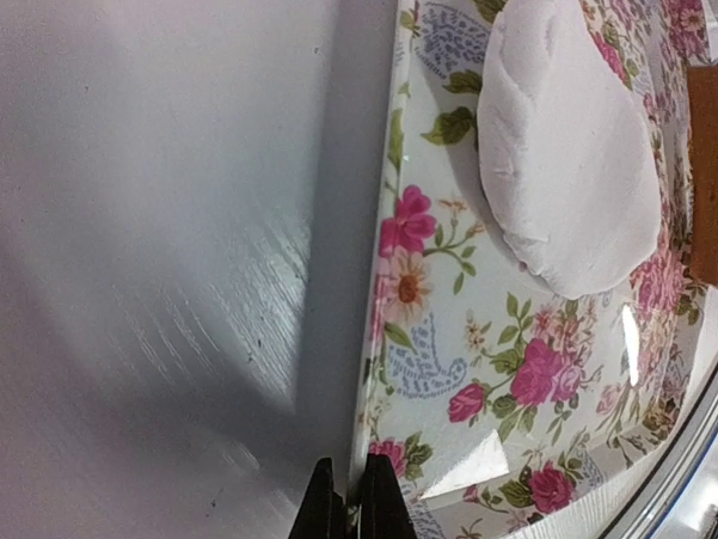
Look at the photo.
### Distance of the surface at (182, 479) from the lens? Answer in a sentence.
From where the picture was taken, the surface at (182, 479) is about 0.086 m away.

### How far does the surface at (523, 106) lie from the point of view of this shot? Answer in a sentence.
The distance between the lens and the surface at (523, 106) is 0.090 m.

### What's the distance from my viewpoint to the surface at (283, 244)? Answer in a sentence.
Measured from the camera, the surface at (283, 244) is 0.090 m away.

